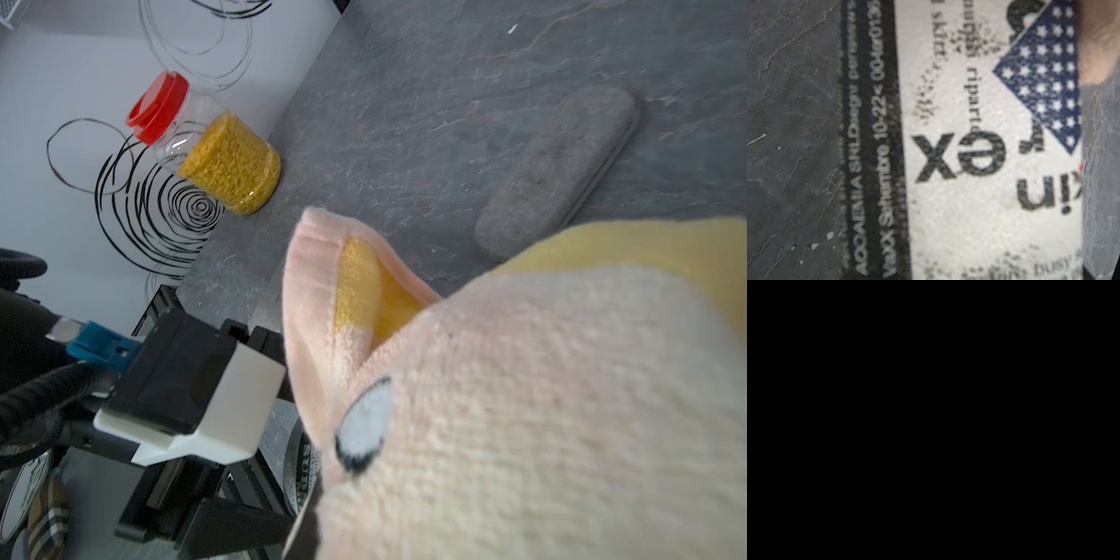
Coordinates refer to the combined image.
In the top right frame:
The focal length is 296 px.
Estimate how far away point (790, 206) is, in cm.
17.5
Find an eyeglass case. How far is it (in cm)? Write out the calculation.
Location: (963, 133)
Endpoints: (841, 118), (1080, 115)
Size in pixels = sqrt((1080 - 841)^2 + (118 - 115)^2) = 239 px
Physical size: about 5.3 cm
Depth = focal length * physical size / size in pixels = 296 * 5.3 / 239 = 6.6 cm
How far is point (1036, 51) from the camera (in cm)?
6.6
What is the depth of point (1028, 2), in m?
0.065
